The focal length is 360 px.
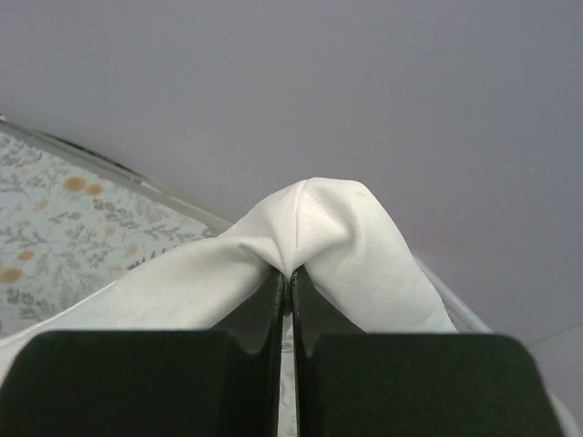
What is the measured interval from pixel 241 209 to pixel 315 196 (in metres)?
0.552

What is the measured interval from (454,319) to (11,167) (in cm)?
85.1

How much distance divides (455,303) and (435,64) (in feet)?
1.190

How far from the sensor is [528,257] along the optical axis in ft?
1.666

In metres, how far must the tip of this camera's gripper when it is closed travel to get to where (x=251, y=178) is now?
0.481

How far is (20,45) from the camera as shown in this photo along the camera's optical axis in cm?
59.2

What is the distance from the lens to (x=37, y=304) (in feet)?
1.804

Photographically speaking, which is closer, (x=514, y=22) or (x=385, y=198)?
(x=514, y=22)

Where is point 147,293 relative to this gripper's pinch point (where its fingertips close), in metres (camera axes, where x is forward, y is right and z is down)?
(0.033, -0.073, 0.017)

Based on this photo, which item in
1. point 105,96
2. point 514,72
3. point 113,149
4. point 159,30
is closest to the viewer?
point 514,72

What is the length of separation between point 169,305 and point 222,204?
0.532 m

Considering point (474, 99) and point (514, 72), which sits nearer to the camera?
point (514, 72)

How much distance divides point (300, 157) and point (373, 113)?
0.447ft

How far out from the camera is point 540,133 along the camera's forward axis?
386 millimetres

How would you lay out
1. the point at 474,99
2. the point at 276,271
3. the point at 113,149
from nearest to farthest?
the point at 276,271, the point at 474,99, the point at 113,149

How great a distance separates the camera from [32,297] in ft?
1.820

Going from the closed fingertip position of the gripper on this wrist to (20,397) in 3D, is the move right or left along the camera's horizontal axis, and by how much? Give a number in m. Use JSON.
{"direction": "left", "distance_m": 0.022}

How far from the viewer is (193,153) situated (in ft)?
2.062

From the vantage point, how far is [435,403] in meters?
0.030

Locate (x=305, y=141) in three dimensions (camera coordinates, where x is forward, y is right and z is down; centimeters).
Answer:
(51.7, 2.0, -11.7)

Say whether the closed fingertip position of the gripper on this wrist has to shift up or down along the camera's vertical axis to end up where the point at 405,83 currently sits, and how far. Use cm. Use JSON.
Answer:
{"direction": "up", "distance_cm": 17.8}

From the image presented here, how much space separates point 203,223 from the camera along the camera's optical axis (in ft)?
2.269

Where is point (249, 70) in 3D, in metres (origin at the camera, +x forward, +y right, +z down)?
(0.470, -0.056, -0.201)

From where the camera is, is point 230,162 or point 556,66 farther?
point 230,162

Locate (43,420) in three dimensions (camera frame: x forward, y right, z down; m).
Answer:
(0.029, -0.021, 0.016)

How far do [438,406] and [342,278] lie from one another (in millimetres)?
108

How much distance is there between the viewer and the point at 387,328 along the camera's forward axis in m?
0.140
